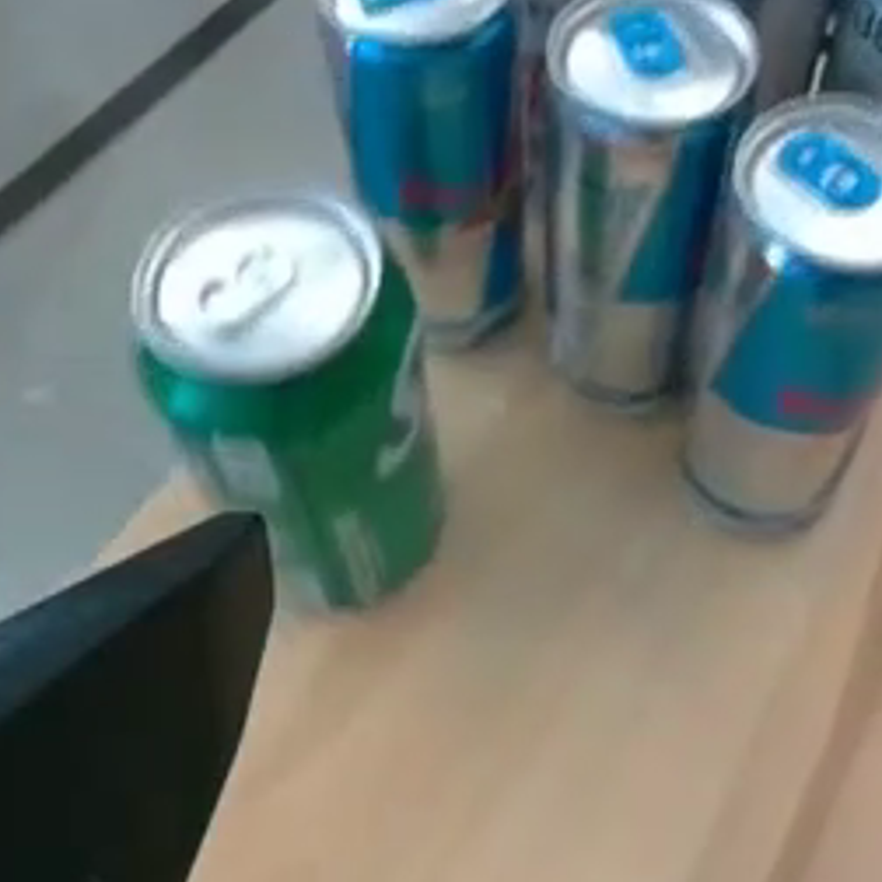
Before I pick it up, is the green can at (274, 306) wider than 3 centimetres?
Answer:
yep
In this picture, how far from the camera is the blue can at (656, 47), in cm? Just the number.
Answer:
28.2
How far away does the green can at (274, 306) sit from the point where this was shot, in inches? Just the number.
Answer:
9.8
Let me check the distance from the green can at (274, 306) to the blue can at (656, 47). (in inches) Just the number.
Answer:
4.5
